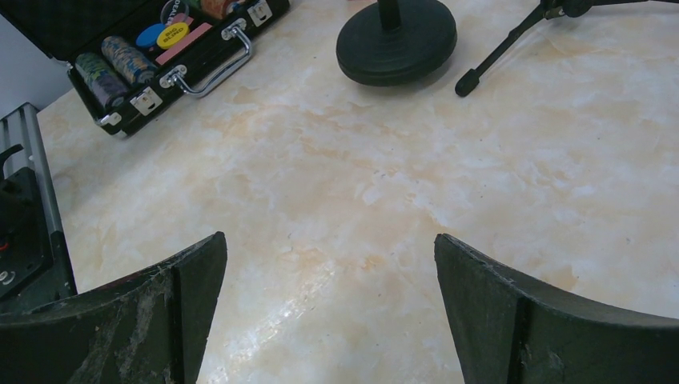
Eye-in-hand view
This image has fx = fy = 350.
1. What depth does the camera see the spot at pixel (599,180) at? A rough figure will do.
It's 9 inches away.
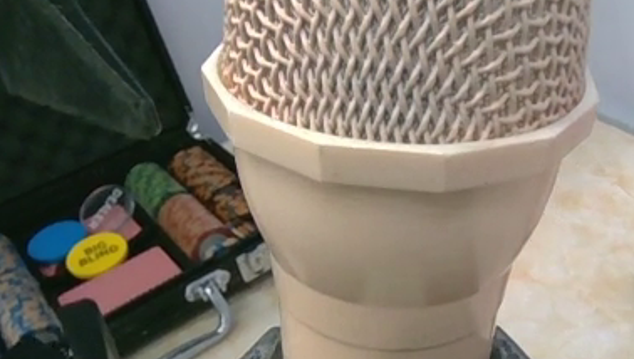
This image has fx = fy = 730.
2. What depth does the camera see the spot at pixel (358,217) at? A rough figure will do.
It's 3 inches away.
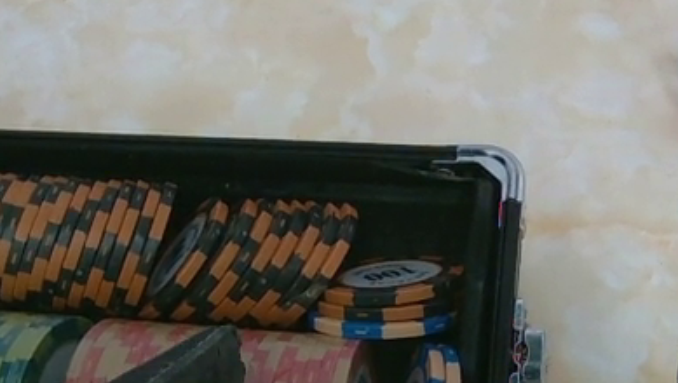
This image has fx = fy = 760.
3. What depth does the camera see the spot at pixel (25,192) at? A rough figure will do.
It's 9 inches away.
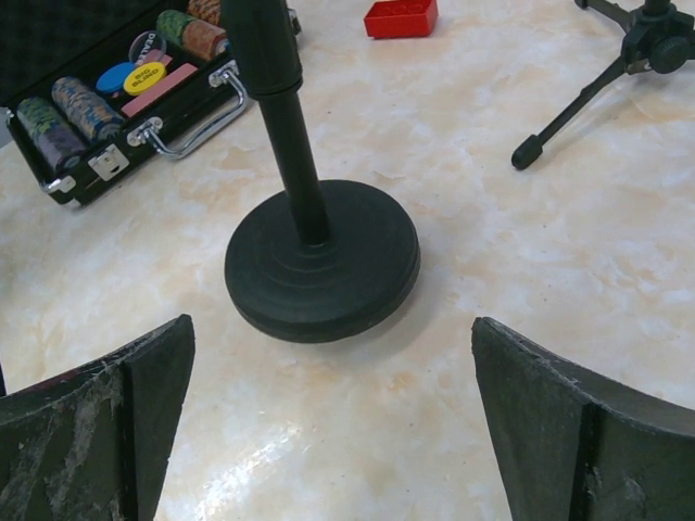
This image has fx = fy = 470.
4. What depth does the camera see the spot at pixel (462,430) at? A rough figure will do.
It's 9 inches away.
